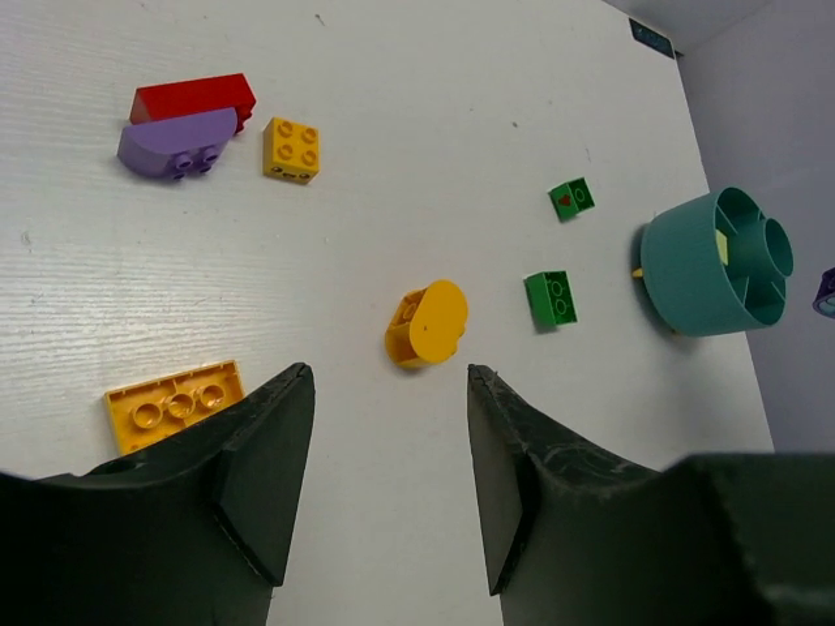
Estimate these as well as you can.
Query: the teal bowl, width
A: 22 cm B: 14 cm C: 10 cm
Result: B
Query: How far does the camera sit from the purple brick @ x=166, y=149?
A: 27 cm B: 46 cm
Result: A
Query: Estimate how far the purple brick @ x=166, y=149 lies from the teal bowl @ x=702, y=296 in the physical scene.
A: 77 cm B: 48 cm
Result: B
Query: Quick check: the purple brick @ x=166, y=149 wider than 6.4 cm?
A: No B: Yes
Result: A
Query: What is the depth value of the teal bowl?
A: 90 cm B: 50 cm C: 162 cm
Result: B
